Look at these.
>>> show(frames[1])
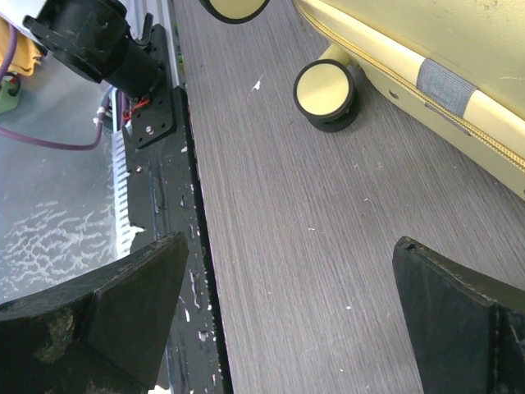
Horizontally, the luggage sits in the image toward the right.
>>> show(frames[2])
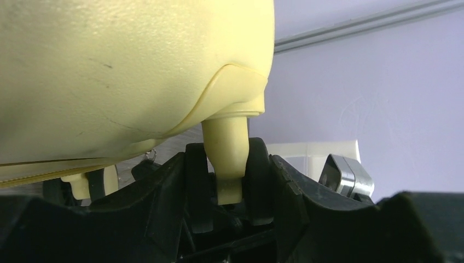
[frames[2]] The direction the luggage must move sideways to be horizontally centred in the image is right.
